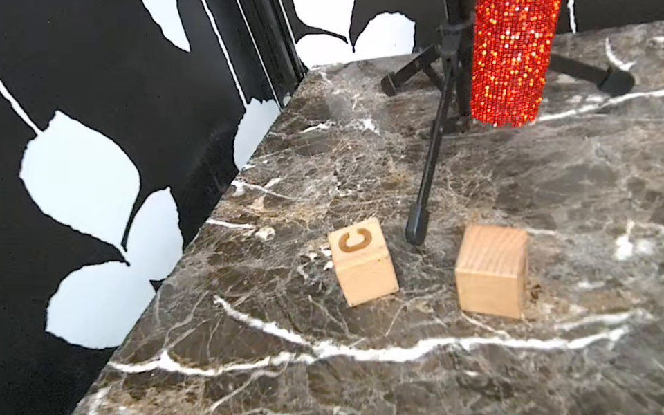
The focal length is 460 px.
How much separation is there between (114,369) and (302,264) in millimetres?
126

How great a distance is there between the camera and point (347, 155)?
0.370m

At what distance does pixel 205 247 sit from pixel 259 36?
0.852ft

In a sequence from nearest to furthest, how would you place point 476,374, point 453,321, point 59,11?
point 476,374, point 453,321, point 59,11

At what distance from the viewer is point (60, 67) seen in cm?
31.7

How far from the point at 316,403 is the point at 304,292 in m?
0.069

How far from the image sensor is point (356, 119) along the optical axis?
40.5 cm

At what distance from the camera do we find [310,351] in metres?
0.244

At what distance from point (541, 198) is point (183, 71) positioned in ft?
1.013

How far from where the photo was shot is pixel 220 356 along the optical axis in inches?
10.25

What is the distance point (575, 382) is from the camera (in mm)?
191

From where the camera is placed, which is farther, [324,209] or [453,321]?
[324,209]

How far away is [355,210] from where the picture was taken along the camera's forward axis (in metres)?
0.318

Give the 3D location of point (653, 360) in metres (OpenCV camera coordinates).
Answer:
(0.135, 0.060, 0.189)

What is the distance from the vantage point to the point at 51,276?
0.307 metres

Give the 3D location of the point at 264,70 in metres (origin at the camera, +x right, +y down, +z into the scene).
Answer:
(-0.074, -0.140, 0.524)

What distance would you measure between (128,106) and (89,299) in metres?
0.137

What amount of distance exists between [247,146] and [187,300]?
22.2 cm

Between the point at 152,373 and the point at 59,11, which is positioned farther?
the point at 59,11

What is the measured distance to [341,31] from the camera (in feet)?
1.648

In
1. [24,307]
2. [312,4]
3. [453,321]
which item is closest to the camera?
[453,321]

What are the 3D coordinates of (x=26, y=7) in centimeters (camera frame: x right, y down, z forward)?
(-18.8, -11.4, 29.9)

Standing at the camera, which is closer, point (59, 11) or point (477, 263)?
point (477, 263)
